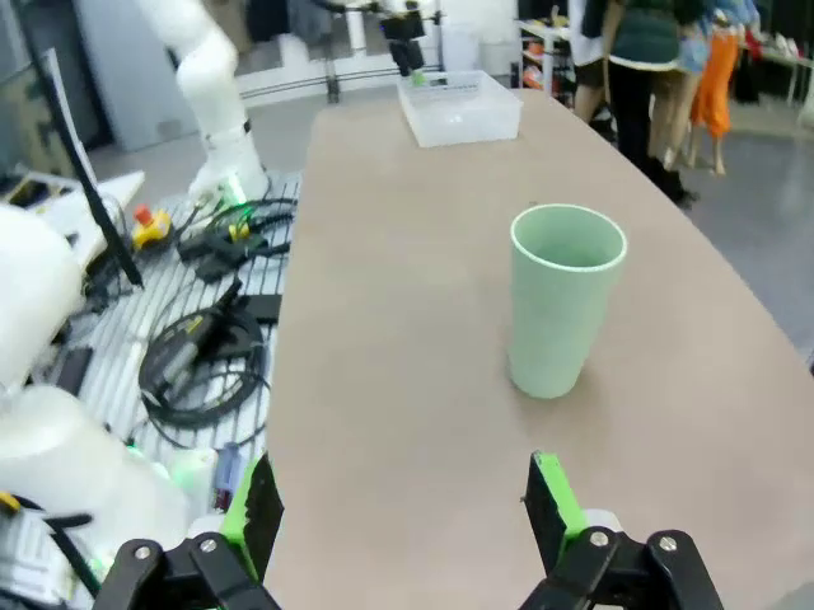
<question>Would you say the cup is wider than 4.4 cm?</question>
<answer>Yes</answer>
